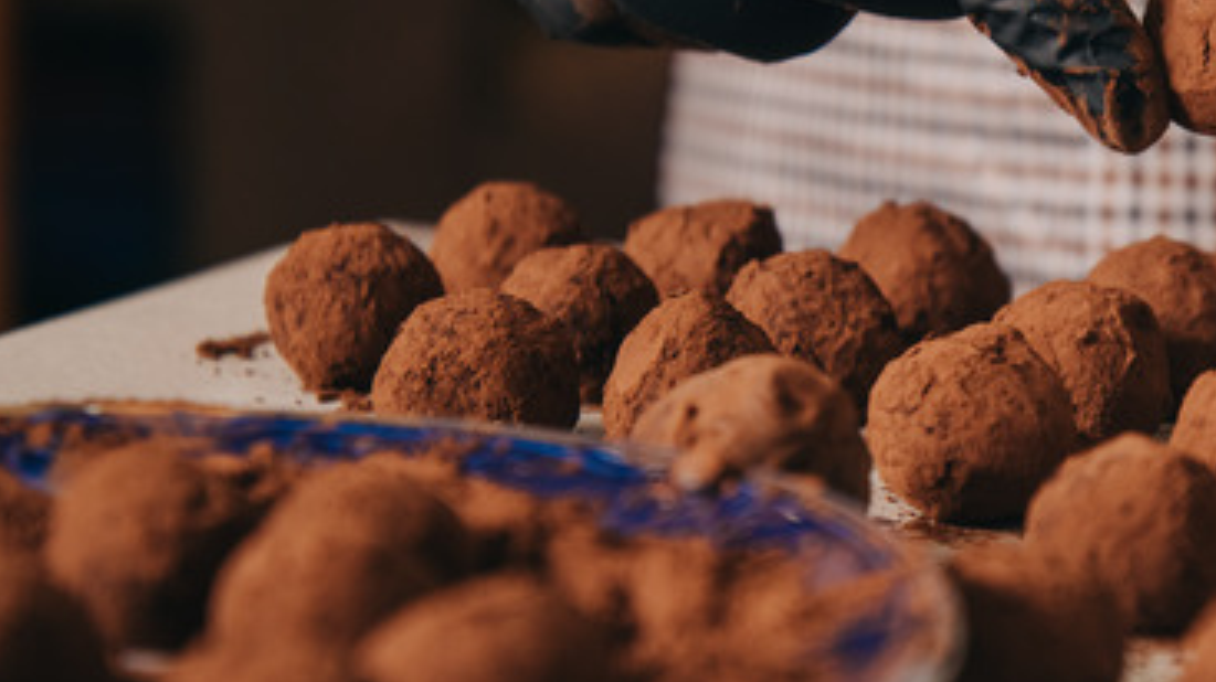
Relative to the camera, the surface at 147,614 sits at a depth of 513 millimetres.
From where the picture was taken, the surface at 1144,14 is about 675 millimetres away.
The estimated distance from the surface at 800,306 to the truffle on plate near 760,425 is 129 millimetres.
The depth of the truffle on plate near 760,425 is 540 millimetres.
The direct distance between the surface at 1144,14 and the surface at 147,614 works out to 223 millimetres.
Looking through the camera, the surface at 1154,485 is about 556 millimetres away.
